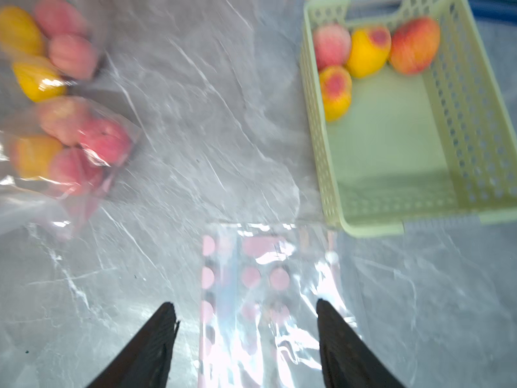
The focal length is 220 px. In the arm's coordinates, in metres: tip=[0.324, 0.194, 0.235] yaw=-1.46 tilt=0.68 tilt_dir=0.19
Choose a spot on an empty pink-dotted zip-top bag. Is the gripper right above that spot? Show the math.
Empty pink-dotted zip-top bag: at (264, 275)
Spot straight below the gripper: (255, 263)
Error right in the picture ~ 0.012 m
Error up in the picture ~ -0.014 m
Picture right, in the arm's axes = (cos(yaw), sin(yaw)) = (cos(-1.46), sin(-1.46)) = (0.111, -0.994)
Picture up, in the arm's axes = (-sin(yaw), cos(yaw)) = (0.994, 0.111)
Move = error right * picture right + error up * picture up = 0.012 * (0.111, -0.994) + (-0.014) * (0.994, 0.111) = (-0.013, -0.013) m
Goal = tip + move = (0.324, 0.194) + (-0.013, -0.013) = (0.311, 0.181) m
Distance to move = sqrt((-0.013)**2 + (-0.013)**2) = 0.018 m
Lined up (within 0.02 m)? 0.018 < 0.02, so yes
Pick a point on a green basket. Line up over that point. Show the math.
Green basket: at (445, 201)
Spot straight below the gripper: (255, 263)
Error right in the picture ~ 0.272 m
Error up in the picture ~ 0.084 m
Picture right, in the arm's axes = (cos(yaw), sin(yaw)) = (cos(-1.46), sin(-1.46)) = (0.111, -0.994)
Picture up, in the arm's axes = (-sin(yaw), cos(yaw)) = (0.994, 0.111)
Move = error right * picture right + error up * picture up = 0.272 * (0.111, -0.994) + 0.084 * (0.994, 0.111) = (0.114, -0.261) m
Goal = tip + move = (0.324, 0.194) + (0.114, -0.261) = (0.438, -0.067) m
Distance to move = sqrt(0.114**2 + (-0.261)**2) = 0.285 m
Lined up already (within 0.02 m)? 0.285 >= 0.02, so no
